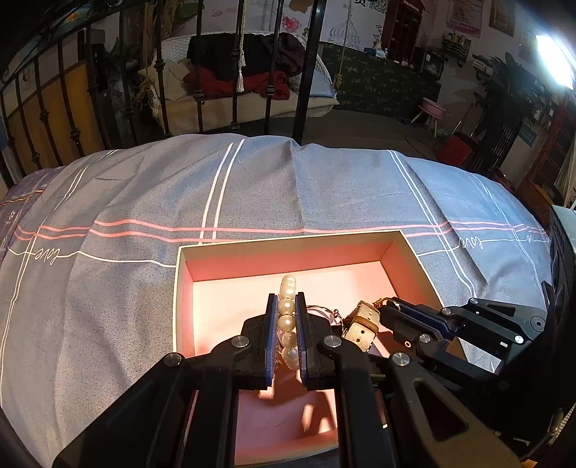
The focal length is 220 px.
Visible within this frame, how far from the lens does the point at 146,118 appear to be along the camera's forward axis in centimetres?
90.0

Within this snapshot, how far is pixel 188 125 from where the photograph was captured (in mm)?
928

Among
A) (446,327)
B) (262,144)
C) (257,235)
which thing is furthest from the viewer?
(262,144)

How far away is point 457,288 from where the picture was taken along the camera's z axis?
0.207 metres

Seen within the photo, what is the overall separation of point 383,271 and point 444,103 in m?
3.287

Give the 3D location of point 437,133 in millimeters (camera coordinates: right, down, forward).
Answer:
(1956, -1432, 2137)

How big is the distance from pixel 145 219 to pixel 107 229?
5.2cm

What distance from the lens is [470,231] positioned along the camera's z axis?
268 millimetres

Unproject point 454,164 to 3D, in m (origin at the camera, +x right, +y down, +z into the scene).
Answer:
(1.454, -0.683, 1.436)

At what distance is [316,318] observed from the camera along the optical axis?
9.7 cm

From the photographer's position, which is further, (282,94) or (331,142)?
(331,142)

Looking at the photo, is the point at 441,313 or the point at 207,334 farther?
the point at 207,334

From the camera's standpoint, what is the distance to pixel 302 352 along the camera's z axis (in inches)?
2.93

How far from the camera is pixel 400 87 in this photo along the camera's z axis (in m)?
1.861

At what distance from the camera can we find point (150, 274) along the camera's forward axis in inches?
6.85

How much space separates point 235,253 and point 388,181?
0.269 m

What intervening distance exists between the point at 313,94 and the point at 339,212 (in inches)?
45.04

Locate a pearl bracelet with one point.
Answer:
[288, 287]
